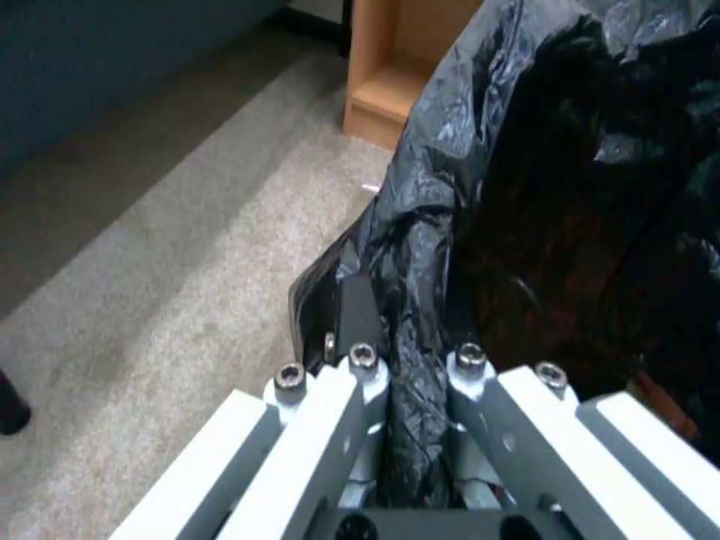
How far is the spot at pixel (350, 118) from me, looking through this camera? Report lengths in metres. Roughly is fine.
0.76 m.
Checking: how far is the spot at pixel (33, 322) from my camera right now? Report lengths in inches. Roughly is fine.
17 in.
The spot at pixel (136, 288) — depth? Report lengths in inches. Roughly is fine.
19 in.
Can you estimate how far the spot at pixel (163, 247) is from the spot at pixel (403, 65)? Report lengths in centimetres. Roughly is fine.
62 cm.
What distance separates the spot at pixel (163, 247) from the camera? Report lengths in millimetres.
534 mm.
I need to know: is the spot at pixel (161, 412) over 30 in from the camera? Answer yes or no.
No.
